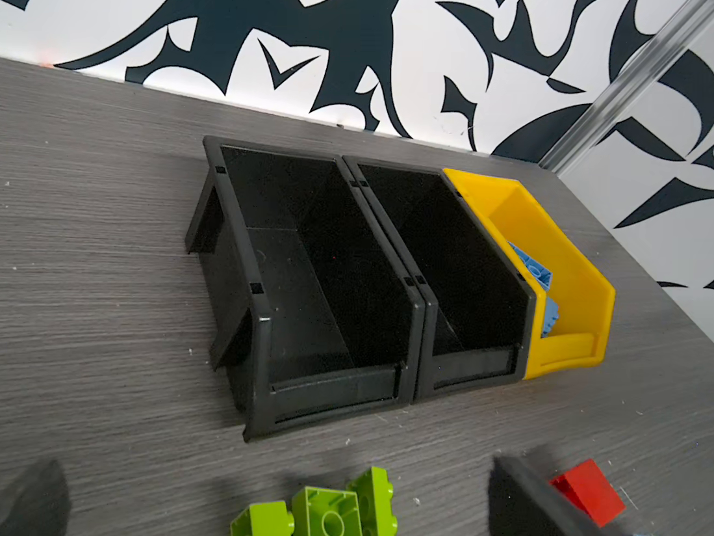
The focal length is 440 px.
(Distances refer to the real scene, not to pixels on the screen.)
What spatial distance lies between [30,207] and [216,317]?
15.2 cm

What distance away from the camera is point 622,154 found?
0.906m

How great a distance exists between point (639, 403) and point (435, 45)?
469 millimetres

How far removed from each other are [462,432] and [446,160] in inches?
17.58

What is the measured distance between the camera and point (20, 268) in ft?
0.787

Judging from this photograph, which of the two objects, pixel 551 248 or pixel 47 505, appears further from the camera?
pixel 551 248

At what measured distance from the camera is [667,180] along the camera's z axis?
85.2 cm

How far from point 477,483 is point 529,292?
0.135 metres

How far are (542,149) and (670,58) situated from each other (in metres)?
0.223

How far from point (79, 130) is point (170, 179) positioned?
9.0 cm

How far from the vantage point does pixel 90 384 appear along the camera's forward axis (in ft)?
0.743

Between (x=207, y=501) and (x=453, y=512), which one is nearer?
(x=207, y=501)

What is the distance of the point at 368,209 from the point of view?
1.078 feet

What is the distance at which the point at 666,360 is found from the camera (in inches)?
24.09

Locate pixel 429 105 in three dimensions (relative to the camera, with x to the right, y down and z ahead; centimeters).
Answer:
(10.9, -24.3, 71.6)

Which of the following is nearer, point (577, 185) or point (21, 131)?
point (21, 131)

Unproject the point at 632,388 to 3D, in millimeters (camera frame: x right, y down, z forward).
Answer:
(276, 114, 530)

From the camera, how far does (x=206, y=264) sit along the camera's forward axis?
314 mm

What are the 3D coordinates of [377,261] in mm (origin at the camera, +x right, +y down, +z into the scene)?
(11, -6, 314)

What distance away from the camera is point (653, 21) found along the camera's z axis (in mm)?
815

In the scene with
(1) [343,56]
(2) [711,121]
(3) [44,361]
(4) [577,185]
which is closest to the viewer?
(3) [44,361]

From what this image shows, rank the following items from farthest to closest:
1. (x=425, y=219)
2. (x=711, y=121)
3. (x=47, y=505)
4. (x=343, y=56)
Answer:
(x=711, y=121) > (x=343, y=56) > (x=425, y=219) > (x=47, y=505)

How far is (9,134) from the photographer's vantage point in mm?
295
